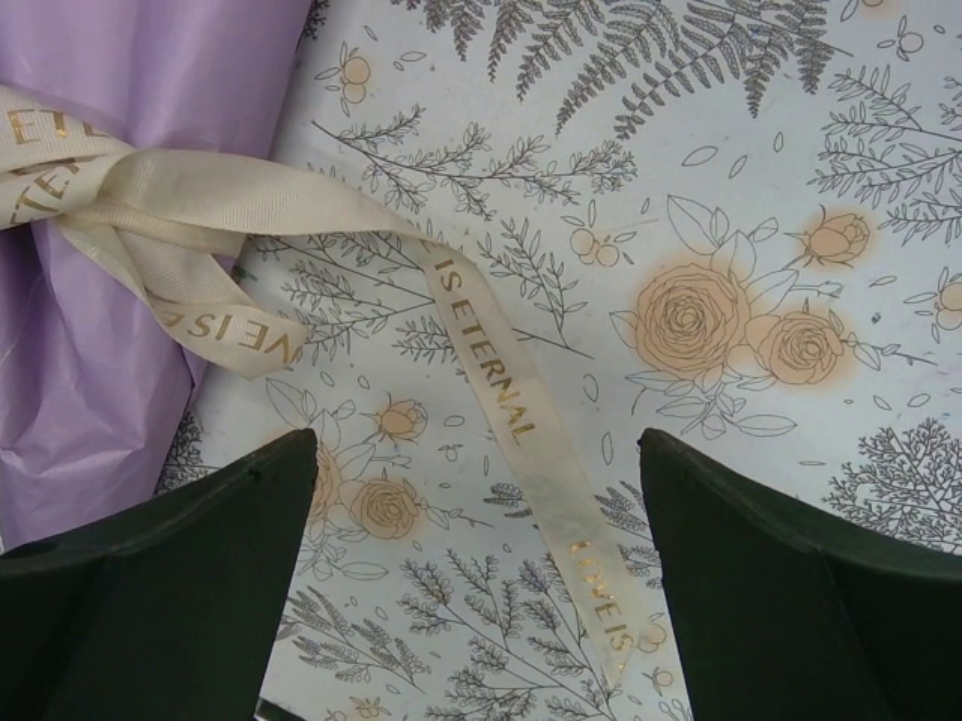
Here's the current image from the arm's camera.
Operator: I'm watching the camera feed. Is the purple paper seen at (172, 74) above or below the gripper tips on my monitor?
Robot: Above
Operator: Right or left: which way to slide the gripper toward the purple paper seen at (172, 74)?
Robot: Left
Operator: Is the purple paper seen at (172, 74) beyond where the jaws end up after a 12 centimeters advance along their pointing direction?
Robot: Nope
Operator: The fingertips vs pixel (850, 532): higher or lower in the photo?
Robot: Higher
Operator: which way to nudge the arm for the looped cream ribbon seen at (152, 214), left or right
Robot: Left
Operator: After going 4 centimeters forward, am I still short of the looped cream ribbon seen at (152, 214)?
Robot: Yep
